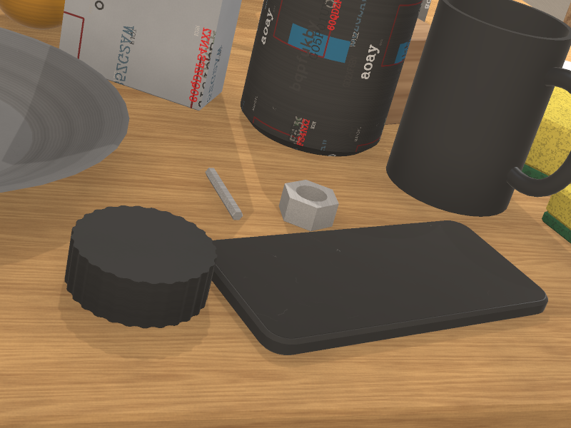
What is the Euclidean distance between the cap at (x=139, y=266) and the nut at (x=308, y=205)?
4.8 inches
How far does the camera sit from the spot at pixel (x=440, y=51)?
19.9 inches
Taking depth into account, what's the distance between the phone at (x=368, y=284) and the spot at pixel (x=254, y=116)?
6.7 inches
Which is the more faraway one, the spot at pixel (x=254, y=116) or the nut at (x=308, y=205)?
the spot at pixel (x=254, y=116)
From this vantage point, how far off is the phone at (x=368, y=284)?
16.7 inches
Please report the distance between the lens and the cap at (x=139, y=266).
14.5 inches
Depth estimate for the spot at pixel (x=420, y=247), please.
18.3 inches
Checking: how far is the spot at pixel (x=440, y=51) from the spot at pixel (x=420, y=247)?
4.4 inches
